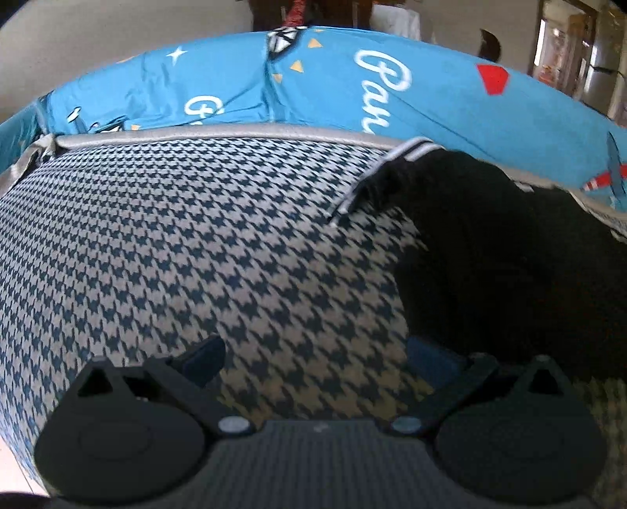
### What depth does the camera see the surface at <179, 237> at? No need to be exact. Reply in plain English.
The depth at the surface at <179, 237> is 27 centimeters.

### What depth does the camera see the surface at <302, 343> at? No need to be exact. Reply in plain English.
The depth at the surface at <302, 343> is 20 centimeters.

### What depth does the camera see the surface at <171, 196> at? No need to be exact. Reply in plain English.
The depth at the surface at <171, 196> is 31 centimeters.

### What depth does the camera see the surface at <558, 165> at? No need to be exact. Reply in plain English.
The depth at the surface at <558, 165> is 34 centimeters.

